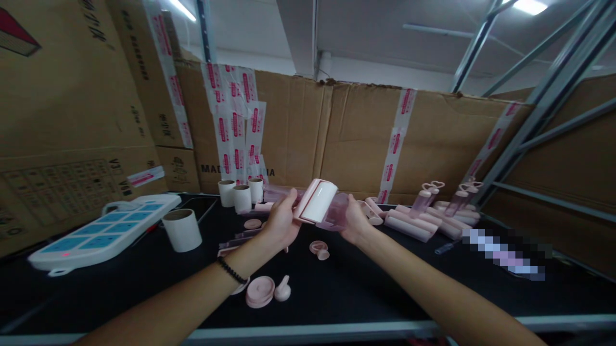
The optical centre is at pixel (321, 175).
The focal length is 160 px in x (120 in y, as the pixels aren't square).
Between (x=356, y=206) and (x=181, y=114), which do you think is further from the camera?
(x=181, y=114)

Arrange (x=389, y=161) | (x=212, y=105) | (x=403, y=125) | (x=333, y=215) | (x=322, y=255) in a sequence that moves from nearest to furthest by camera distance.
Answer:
(x=322, y=255) < (x=333, y=215) < (x=212, y=105) < (x=403, y=125) < (x=389, y=161)

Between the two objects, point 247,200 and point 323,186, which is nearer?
point 323,186

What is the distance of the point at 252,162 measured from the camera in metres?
0.507

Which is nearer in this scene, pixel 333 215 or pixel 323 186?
pixel 323 186

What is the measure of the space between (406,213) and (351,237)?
0.244 metres

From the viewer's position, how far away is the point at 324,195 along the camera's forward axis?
32.3cm

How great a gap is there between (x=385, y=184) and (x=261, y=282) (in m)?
0.507

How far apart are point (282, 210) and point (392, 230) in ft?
1.174

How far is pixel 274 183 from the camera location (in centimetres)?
54.9

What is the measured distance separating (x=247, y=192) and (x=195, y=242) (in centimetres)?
17.8

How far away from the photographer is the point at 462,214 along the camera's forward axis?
0.499m

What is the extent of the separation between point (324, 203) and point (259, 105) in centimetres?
38.8

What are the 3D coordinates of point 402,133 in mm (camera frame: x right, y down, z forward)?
(264, -179, 508)

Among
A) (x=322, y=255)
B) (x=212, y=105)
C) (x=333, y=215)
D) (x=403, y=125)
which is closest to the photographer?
(x=322, y=255)

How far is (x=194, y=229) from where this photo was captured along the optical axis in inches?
11.81

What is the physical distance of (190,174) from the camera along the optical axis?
508 millimetres

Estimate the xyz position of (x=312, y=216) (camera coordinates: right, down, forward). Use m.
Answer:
(-0.017, 0.104, 0.299)

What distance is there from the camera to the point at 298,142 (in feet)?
1.592

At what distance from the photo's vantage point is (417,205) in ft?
1.346

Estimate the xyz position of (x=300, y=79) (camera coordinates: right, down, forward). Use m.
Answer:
(-0.055, -0.330, 0.407)

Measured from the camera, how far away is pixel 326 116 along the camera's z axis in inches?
18.10

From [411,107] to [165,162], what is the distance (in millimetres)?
780
